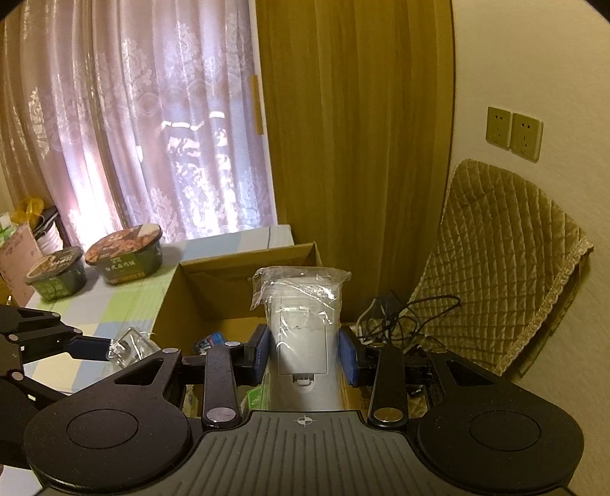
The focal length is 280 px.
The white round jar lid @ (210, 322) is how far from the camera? I don't see the white round jar lid anywhere in the frame.
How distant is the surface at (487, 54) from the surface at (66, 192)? ~200.5 cm
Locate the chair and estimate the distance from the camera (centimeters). (507, 260), 47.4 cm
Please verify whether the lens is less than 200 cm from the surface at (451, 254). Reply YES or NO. YES
